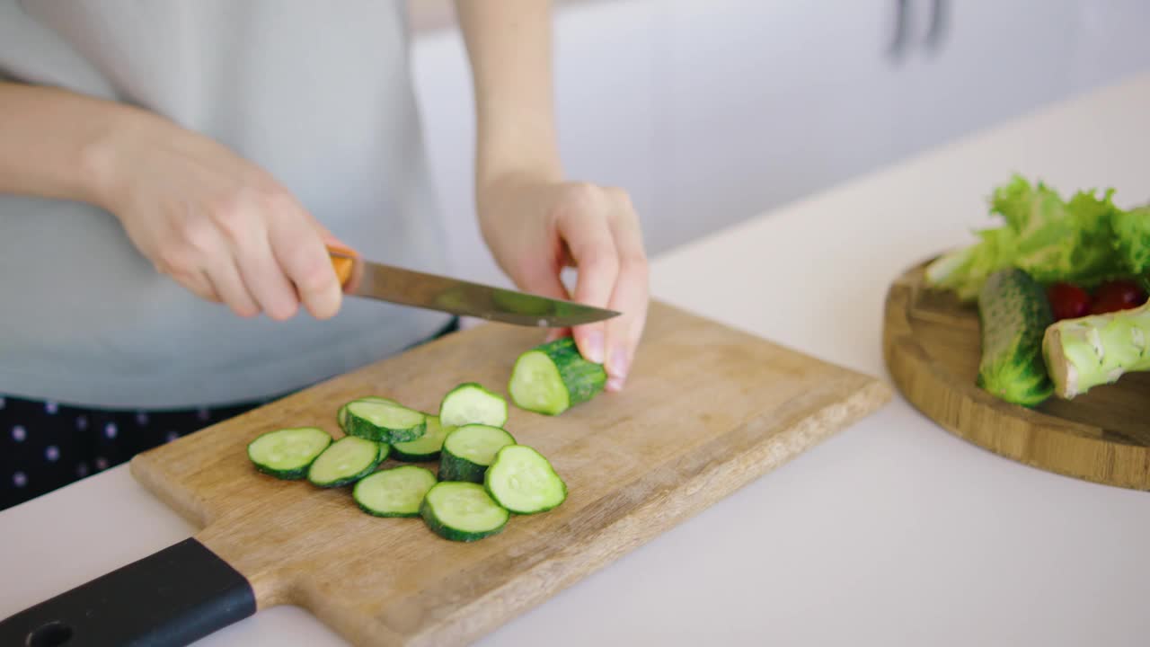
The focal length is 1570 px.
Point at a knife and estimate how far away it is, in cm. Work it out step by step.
Position in the image: (456, 295)
Opposite edges: (332, 265), (615, 315)
Span in the image = √((615 - 332)² + (315 - 265)²) = 287 px
True span ≈ 14.1 cm
Depth = focal length × true span / span in the image = 1570 × 14.1 / 287 = 77.1 cm
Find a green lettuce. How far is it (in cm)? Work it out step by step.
Position in the image: (1050, 240)
Opposite edges: (928, 265), (1149, 226)
Span in the image = √((1149 - 928)² + (265 - 226)²) = 224 px
True span ≈ 11.5 cm
Depth = focal length × true span / span in the image = 1570 × 11.5 / 224 = 80.6 cm
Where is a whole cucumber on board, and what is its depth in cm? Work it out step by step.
Position in the image: (1013, 338)
Opposite edges: (1010, 267), (1019, 404)
Span in the image = √((1019 - 1010)² + (404 - 267)²) = 137 px
True span ≈ 6.5 cm
Depth = focal length × true span / span in the image = 1570 × 6.5 / 137 = 74.5 cm
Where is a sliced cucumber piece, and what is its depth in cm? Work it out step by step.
Position in the image: (554, 377)
Opposite edges: (508, 385), (605, 371)
Span in the image = √((605 - 508)² + (385 - 371)²) = 98 px
True span ≈ 4.8 cm
Depth = focal length × true span / span in the image = 1570 × 4.8 / 98 = 76.9 cm
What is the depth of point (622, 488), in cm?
69.2
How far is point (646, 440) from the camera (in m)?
0.73
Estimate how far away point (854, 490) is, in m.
0.72
